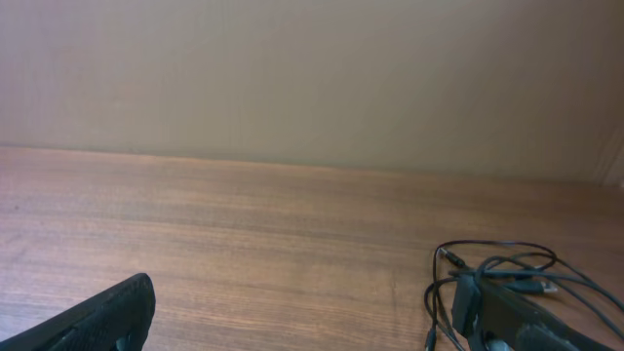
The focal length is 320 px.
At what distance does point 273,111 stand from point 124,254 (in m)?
0.352

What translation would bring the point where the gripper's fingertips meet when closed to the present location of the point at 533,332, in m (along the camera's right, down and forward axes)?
(0.047, -0.002, -0.030)

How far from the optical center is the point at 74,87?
62.6cm

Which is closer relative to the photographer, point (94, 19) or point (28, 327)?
point (28, 327)

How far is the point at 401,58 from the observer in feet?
1.792

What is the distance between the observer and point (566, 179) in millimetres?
614

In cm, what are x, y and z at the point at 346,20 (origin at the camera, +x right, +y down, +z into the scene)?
(6.3, -25.8, 52.9)

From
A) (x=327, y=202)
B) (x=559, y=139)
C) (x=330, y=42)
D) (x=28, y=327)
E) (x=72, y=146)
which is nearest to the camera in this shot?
(x=28, y=327)

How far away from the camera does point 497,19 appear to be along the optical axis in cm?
50.8

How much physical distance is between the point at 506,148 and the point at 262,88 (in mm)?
477

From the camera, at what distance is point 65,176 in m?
0.563

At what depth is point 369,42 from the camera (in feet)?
1.771

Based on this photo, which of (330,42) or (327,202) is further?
(330,42)

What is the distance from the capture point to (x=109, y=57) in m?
0.592

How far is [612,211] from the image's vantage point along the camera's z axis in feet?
1.684

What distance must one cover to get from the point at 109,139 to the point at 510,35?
78.8 centimetres

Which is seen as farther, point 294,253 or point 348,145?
point 348,145

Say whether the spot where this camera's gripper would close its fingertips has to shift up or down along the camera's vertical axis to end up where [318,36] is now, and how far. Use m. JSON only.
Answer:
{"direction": "up", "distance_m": 0.272}

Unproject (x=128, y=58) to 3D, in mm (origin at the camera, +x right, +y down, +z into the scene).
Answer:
(-341, -218, 591)

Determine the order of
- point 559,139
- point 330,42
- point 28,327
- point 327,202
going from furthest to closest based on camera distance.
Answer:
point 559,139, point 330,42, point 327,202, point 28,327

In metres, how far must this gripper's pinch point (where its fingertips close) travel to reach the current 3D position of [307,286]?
0.266

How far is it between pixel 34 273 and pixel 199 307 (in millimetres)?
200

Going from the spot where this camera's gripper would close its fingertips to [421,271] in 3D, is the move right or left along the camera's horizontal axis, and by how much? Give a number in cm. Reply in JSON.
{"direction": "right", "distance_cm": 13.3}

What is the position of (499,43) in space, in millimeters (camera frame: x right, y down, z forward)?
(318, -218, 522)

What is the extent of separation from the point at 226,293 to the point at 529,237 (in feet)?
1.351

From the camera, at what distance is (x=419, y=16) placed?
1.692 ft

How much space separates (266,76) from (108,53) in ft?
0.992
